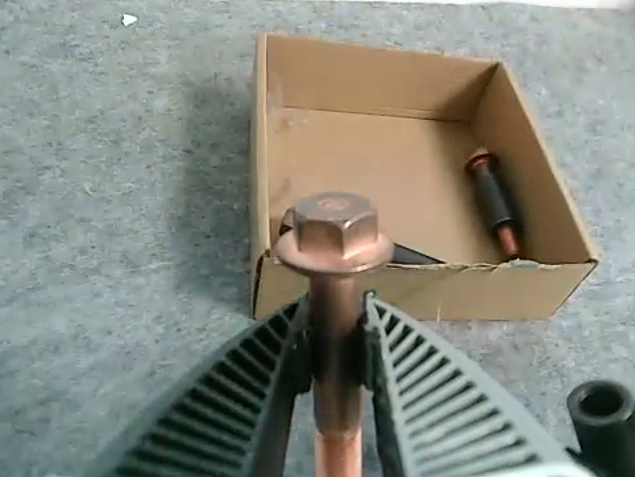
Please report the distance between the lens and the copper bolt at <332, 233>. around 11.1 cm
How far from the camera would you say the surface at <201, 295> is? around 28.3 cm
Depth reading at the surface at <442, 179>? around 35.9 cm
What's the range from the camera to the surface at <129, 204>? around 31.1 cm
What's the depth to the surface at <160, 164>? around 33.4 cm
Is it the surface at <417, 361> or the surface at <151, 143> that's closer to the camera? the surface at <417, 361>
